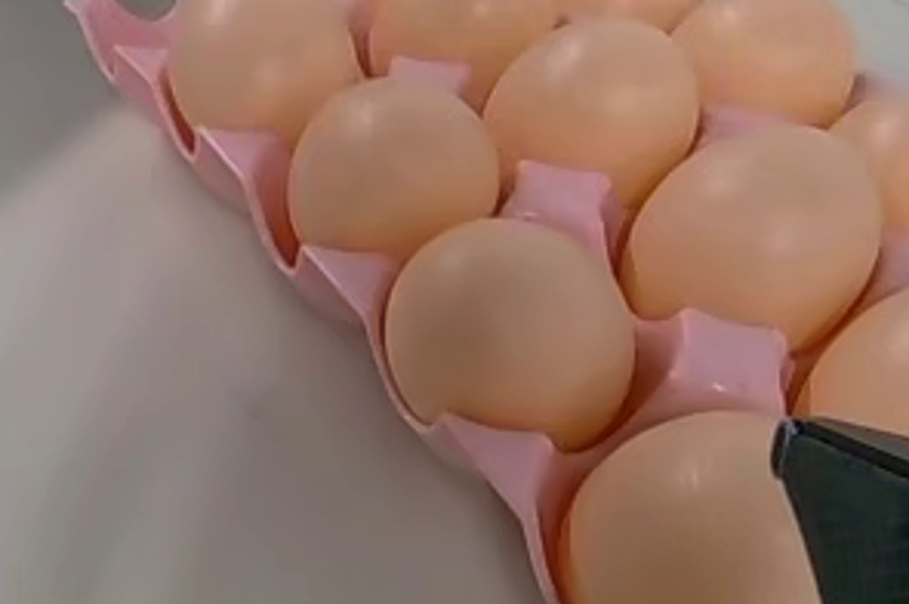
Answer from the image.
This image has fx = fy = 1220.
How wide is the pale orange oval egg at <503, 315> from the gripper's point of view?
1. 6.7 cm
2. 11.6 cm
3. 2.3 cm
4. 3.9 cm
4.
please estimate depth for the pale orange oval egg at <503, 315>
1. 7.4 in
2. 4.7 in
1.
